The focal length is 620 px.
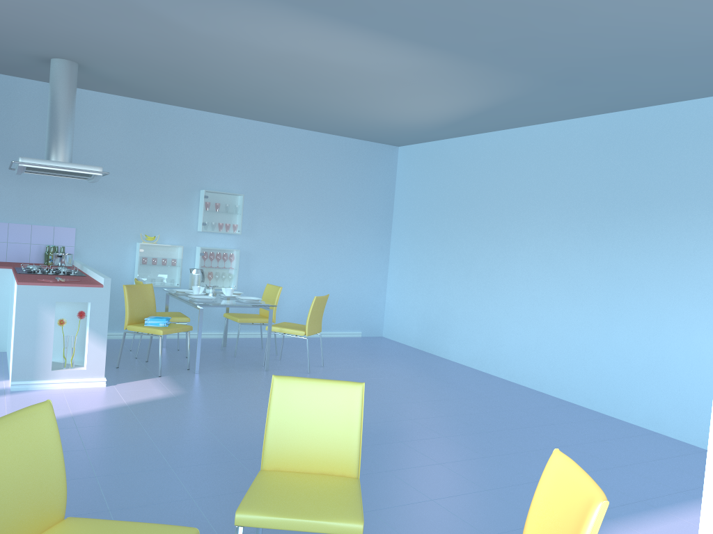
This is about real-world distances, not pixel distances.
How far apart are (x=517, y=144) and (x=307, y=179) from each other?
253 cm

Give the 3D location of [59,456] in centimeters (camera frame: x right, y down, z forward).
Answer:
(-82, 53, 172)

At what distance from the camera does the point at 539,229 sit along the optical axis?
18.8 feet

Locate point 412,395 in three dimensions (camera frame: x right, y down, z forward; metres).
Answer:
(0.46, 1.05, 5.04)

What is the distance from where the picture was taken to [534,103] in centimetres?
518

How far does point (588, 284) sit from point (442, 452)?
7.49ft

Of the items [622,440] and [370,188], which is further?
[370,188]

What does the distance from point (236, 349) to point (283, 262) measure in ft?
5.29

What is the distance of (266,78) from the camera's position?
509cm

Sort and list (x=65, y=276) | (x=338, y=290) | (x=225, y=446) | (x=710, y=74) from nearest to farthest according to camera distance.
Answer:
(x=225, y=446) → (x=710, y=74) → (x=65, y=276) → (x=338, y=290)

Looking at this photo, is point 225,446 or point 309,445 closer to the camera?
point 309,445

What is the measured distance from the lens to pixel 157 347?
6181 mm

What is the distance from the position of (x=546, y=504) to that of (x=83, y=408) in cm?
329

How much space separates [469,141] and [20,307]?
471 cm

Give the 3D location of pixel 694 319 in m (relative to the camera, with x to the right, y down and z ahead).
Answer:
(2.38, 0.37, 4.35)

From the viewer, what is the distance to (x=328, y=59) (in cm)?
441

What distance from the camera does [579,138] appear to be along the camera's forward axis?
18.1ft

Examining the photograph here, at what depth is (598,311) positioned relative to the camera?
16.7ft

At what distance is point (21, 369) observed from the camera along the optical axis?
4.27 meters

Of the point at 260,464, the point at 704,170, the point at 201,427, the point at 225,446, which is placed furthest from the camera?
the point at 704,170

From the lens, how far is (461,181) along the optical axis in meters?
6.83

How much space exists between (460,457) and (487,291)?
292 centimetres

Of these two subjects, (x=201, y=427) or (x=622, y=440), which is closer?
(x=201, y=427)
